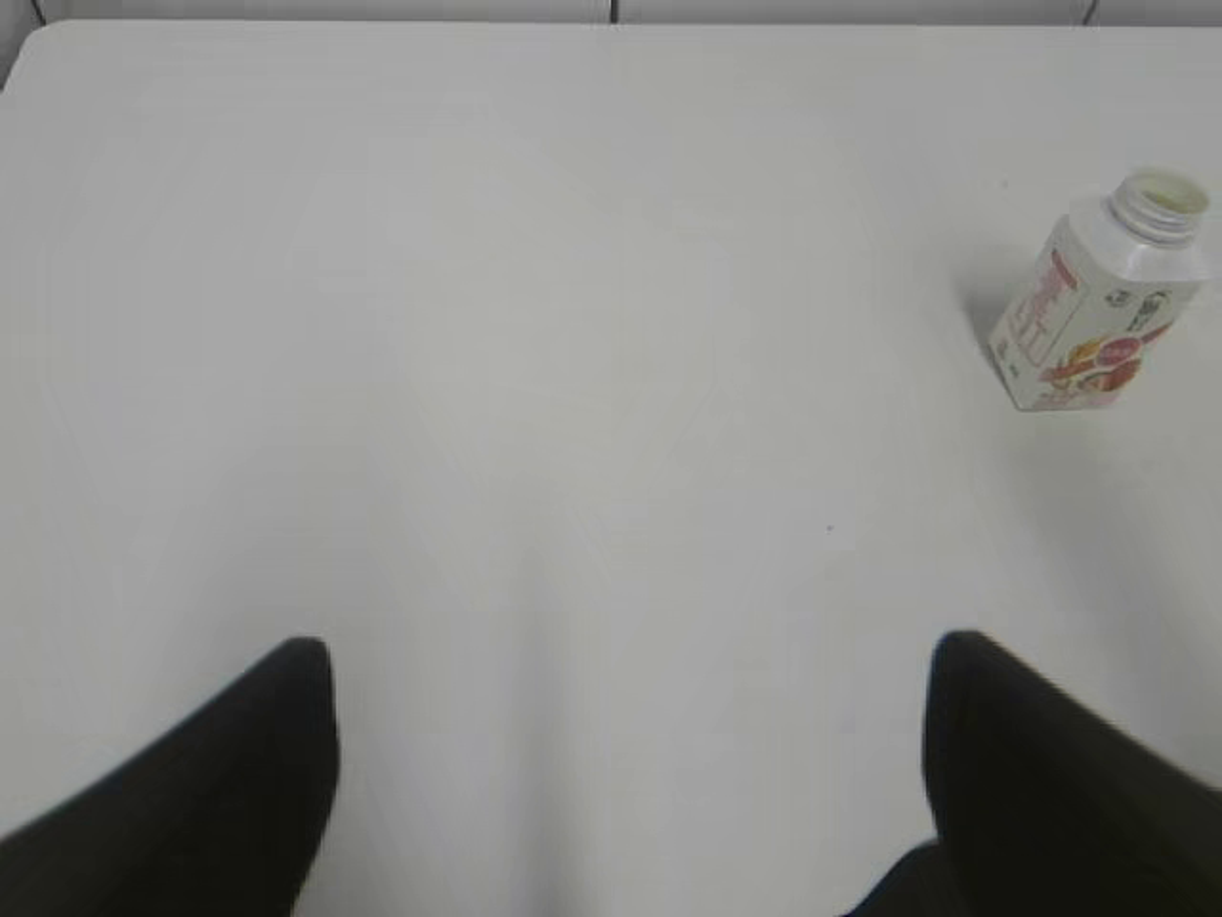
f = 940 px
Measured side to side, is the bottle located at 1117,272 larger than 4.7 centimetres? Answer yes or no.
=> Yes.
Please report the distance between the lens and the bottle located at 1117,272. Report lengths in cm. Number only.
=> 40.9
